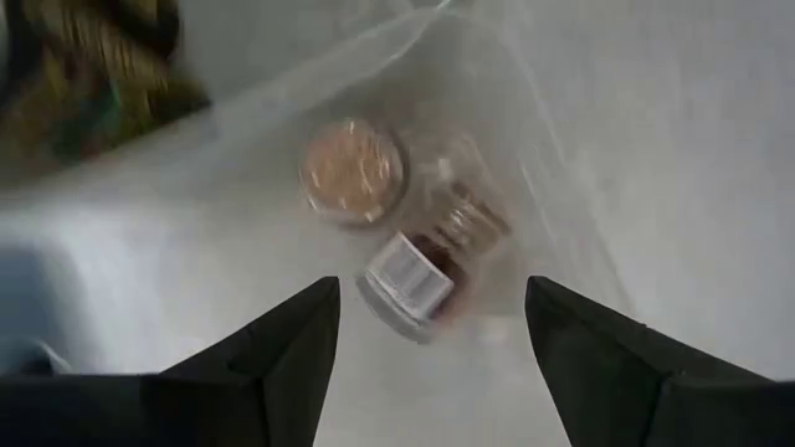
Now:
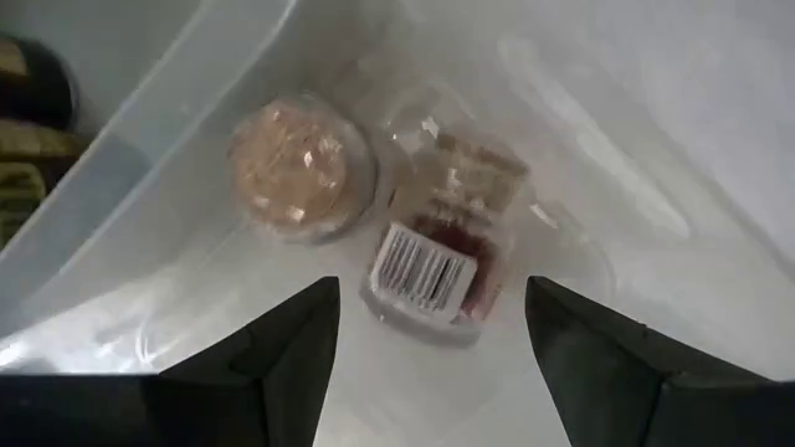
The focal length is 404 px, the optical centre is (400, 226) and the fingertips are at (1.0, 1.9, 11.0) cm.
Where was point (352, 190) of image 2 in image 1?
[386, 199]
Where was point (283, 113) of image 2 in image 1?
[357, 128]
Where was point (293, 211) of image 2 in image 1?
[340, 199]
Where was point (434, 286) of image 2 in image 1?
[415, 289]
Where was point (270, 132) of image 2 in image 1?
[343, 138]
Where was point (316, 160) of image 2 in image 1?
[366, 169]
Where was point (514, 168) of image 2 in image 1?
[501, 225]
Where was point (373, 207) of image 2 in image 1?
[390, 217]
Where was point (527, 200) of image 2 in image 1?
[503, 251]
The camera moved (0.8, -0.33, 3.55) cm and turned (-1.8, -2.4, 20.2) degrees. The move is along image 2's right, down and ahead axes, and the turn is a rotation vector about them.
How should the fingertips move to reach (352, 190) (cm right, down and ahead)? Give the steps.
In image 1: (386, 199)
Lens distortion: small
Without the rotation = (386, 199) rotated by (1.8, 2.4, -20.2) degrees = (392, 190)
Disparity in x = 392 - 352 = 40 px
Pixels from centre = 392 - 400 = -8 px
Depth = (focal length · move right - pixels from centre · move ahead) / disparity = (404 · 0.8 - (-8) · 3.55) / 40 = (323.2 - (-28.4)) / 40 = 351.6 / 40 = 8.8 cm
Right of the camera = (x - centre x) · depth / focal length = (352 - 400) · 8.8 / 404 = -1.0 cm
Down from the camera = (y - centre y) · depth / focal length = (190 - 226) · 8.8 / 404 = -0.8 cm
Offset = (right, down, depth) - fingertips = (-1.0, -0.8, 8.8) - (1.0, 1.9, 11.0) = (-2.0, -2.7, -2.2) cm
Is that point where the fingertips would close? no
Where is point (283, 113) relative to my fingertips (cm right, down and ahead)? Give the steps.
In image 1: (357, 128)
Lens distortion: small
Without the rotation = (357, 128) rotated by (1.8, 2.4, -20.2) degrees = (340, 133)
Disparity in x = 340 - 283 = 57 px
Pixels from centre = 340 - 400 = -60 px
Depth = (focal length · move right - pixels from centre · move ahead) / disparity = (404 · 0.8 - (-60) · 3.55) / 57 = (323.2 - (-213)) / 57 = 536.2 / 57 = 9.4 cm
Right of the camera = (x - centre x) · depth / focal length = (283 - 400) · 9.4 / 404 = -2.7 cm
Down from the camera = (y - centre y) · depth / focal length = (113 - 226) · 9.4 / 404 = -2.6 cm
Offset = (right, down, depth) - fingertips = (-2.7, -2.6, 9.4) - (1.0, 1.9, 11.0) = (-3.7, -4.5, -1.6) cm
Is that point where the fingertips would close? no
